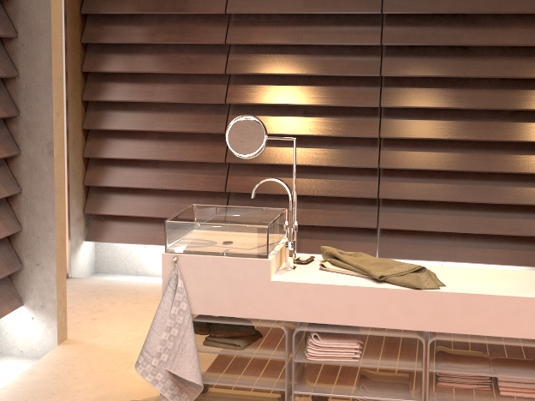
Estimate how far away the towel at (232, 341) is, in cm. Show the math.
Endpoints: (203, 343), (261, 337)
True size: about 23.5 cm
Size in pixels = sqrt((261 - 203)^2 + (343 - 337)^2) = 58 px
Focal length: about 760 px
Distance from the camera = focal length * true size / size in pixels = 760 * 23.5 / 58 = 307.9 cm
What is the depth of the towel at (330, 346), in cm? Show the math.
Endpoints: (305, 345), (362, 348)
True size: about 22.0 cm
Size in pixels = sqrt((362 - 305)^2 + (348 - 345)^2) = 57 px
Distance from the camera = focal length * true size / size in pixels = 760 * 22.0 / 57 = 293.3 cm
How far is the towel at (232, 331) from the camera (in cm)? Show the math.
Endpoints: (209, 329), (256, 332)
True size: about 19.2 cm
Size in pixels = sqrt((256 - 209)^2 + (332 - 329)^2) = 47 px
Distance from the camera = focal length * true size / size in pixels = 760 * 19.2 / 47 = 310.5 cm
